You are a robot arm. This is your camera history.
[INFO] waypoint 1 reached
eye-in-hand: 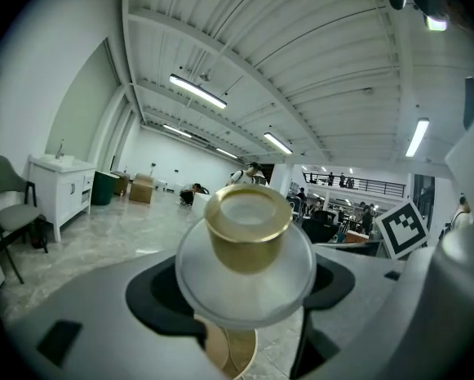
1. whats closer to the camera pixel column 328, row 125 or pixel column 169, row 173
pixel column 328, row 125
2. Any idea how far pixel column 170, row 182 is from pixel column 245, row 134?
3.76 metres
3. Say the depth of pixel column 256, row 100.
2.18 metres
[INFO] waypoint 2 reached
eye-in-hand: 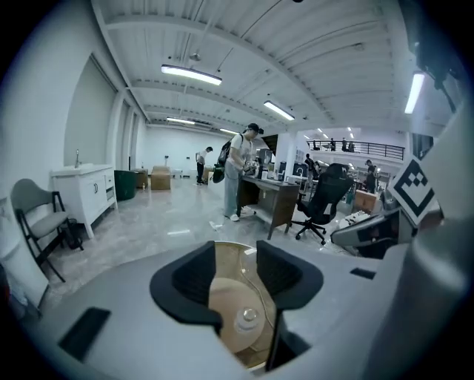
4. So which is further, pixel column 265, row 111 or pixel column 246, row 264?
pixel column 265, row 111
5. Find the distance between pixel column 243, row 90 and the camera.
2.47 metres
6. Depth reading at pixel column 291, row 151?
4.29 metres
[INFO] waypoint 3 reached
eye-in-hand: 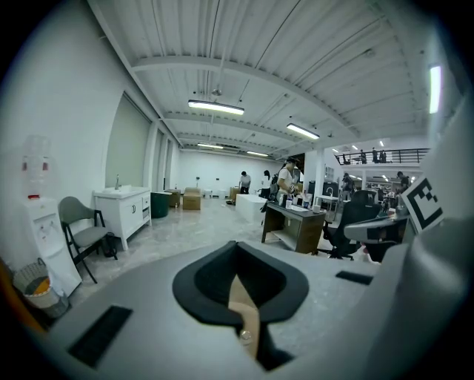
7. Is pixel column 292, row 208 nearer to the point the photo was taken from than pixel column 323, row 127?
yep
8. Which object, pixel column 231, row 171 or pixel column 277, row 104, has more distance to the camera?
pixel column 231, row 171
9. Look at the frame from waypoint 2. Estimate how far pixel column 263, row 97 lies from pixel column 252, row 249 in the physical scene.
3.64 metres
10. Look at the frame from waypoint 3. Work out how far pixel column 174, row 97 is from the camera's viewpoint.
1.99 metres
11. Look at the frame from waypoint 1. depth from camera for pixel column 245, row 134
3.81 metres
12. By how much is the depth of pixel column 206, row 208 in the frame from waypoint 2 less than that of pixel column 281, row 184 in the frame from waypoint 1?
2.65 metres
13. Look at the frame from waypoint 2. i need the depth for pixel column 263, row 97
2.67 metres
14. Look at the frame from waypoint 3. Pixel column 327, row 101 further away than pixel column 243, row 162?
nope
